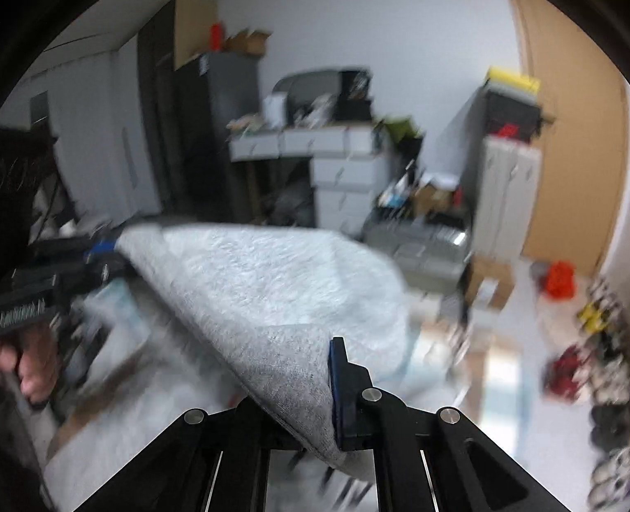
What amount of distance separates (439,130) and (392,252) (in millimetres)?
863

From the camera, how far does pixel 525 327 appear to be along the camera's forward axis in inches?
31.66

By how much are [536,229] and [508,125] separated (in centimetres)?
76.4

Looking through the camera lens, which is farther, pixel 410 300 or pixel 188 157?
pixel 188 157

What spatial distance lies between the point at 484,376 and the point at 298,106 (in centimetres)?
150.9

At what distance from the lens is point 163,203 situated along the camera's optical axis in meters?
2.20

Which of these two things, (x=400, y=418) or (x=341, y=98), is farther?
(x=341, y=98)

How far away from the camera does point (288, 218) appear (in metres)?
1.64

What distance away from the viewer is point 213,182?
1658 millimetres

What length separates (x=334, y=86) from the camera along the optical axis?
4.365 feet

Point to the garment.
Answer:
(264, 281)

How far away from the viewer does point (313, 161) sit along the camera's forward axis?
1280 millimetres

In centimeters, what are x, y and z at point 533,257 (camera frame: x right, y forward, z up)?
(145.1, 122.0, 3.1)

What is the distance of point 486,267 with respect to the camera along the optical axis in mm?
950

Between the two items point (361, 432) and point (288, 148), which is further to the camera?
point (288, 148)

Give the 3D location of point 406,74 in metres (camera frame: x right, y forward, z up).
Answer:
(0.528, 1.161, 1.099)

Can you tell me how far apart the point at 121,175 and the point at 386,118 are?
2690 mm

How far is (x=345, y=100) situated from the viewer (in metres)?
1.08
